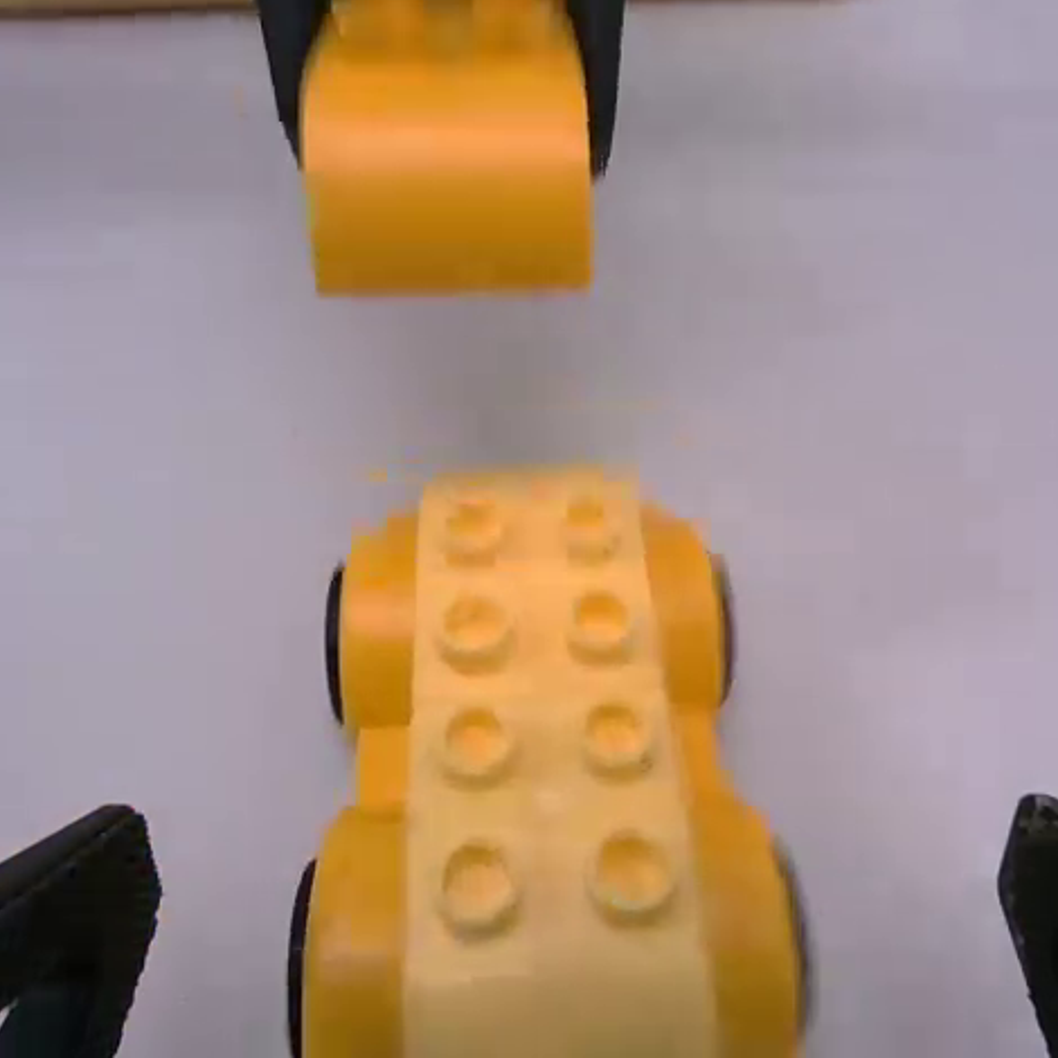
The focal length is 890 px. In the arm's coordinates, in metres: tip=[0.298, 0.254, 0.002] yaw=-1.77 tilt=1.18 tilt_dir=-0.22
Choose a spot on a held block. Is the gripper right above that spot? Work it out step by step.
Held block: at (451, 178)
Spot straight below the gripper: (575, 861)
Offset right in the picture ~ -0.016 m
Offset up in the picture ~ 0.058 m
Picture right, in the arm's axes = (cos(yaw), sin(yaw)) = (cos(-1.77), sin(-1.77)) = (-0.198, -0.980)
Picture up, in the arm's axes = (-sin(yaw), cos(yaw)) = (0.980, -0.198)
Move = offset right * picture right + offset up * picture up = -0.016 * (-0.198, -0.980) + 0.058 * (0.980, -0.198) = (0.060, 0.004) m
Target = tip + move = (0.298, 0.254) + (0.060, 0.004) = (0.358, 0.258) m
Distance to move = sqrt(0.060**2 + 0.004**2) = 0.060 m
Lined up (within 0.02 m)? 0.060 >= 0.02, so no
